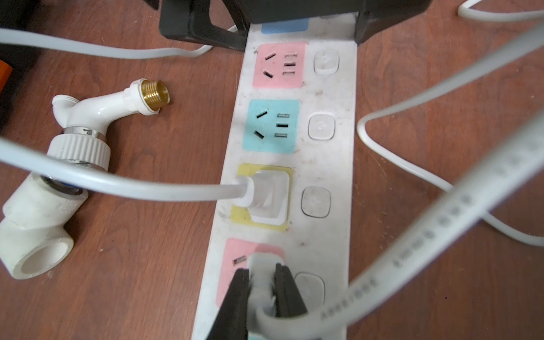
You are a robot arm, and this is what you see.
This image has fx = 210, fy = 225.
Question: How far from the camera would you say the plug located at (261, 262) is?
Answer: 9.4 cm

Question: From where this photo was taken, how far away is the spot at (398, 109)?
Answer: 15.5 cm

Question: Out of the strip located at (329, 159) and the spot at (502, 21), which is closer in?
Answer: The strip located at (329, 159)

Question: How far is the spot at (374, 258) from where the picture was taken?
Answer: 13.6 cm

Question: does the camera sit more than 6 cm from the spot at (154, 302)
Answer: Yes

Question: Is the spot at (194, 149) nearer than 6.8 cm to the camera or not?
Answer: No

